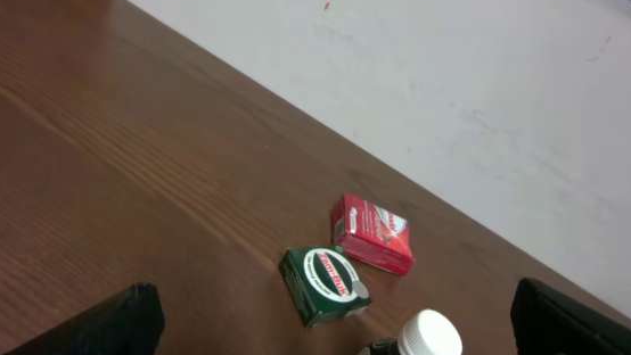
### how far the spot at (190,351) from the spot at (31,344)
(in millimeters)
202 mm

### From the camera, how far is the spot at (31,344) in millimeters?
65 mm

### Tell me the distance between the camera and the spot at (181,15). (in millimeters)
637 mm

### How far from the camera would you say the spot at (190,351) is in millimeters?
246 mm

